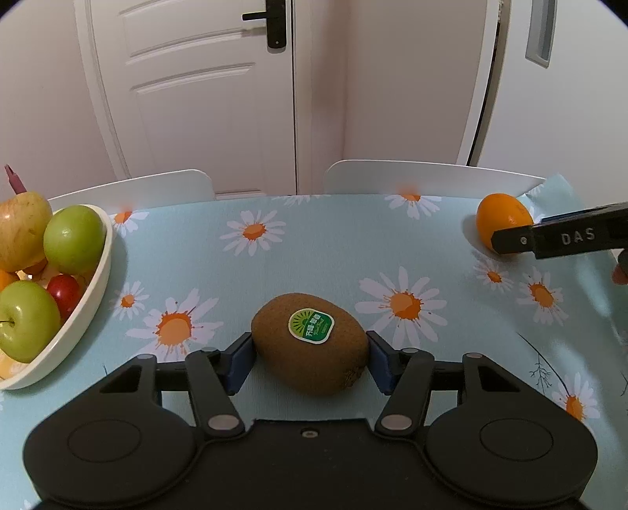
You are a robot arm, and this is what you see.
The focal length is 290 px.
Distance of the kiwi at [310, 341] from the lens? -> 12.9 cm.
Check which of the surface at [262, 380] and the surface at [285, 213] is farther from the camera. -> The surface at [285, 213].
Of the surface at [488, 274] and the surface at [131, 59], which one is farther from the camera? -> The surface at [131, 59].
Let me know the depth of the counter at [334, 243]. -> 22.7 cm.
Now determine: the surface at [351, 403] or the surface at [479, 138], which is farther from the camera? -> The surface at [479, 138].
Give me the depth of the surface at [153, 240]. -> 23.1 cm.
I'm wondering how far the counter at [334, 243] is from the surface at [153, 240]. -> 15.7 cm.
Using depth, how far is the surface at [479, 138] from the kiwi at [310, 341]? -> 34.3 cm.
